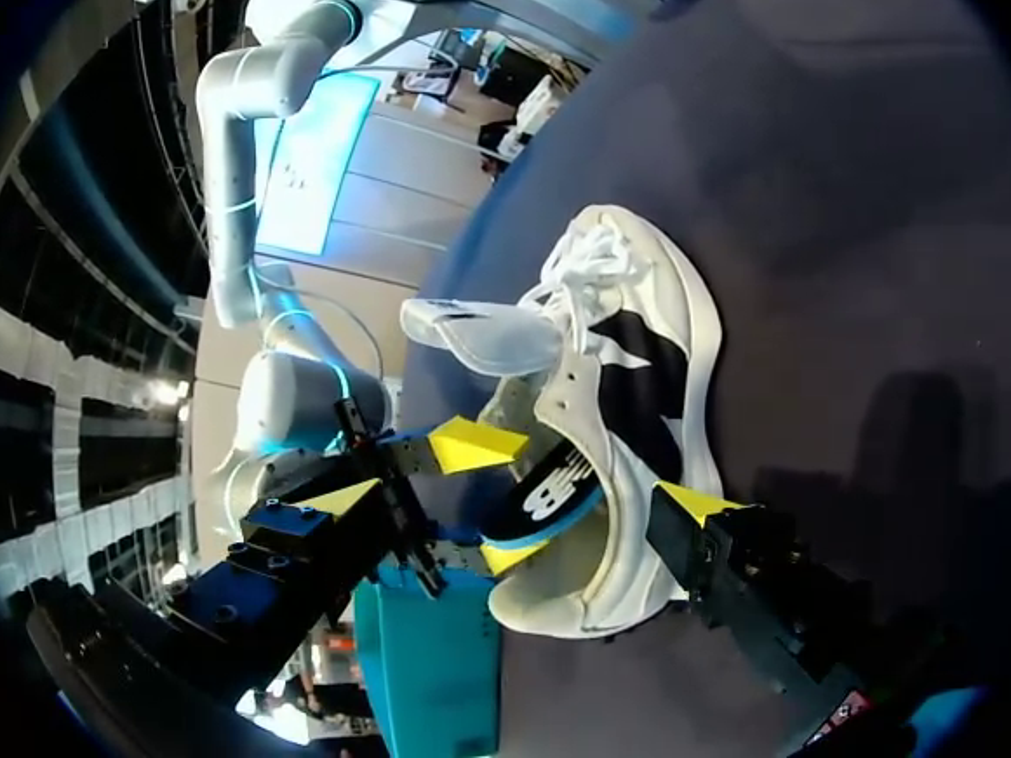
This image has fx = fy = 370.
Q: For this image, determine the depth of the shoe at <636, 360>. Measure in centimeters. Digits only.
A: 17.6
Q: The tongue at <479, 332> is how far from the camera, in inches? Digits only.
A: 5.8
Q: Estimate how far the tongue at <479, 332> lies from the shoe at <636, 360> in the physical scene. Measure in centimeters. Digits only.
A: 8.0
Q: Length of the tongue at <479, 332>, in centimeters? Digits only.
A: 7.7
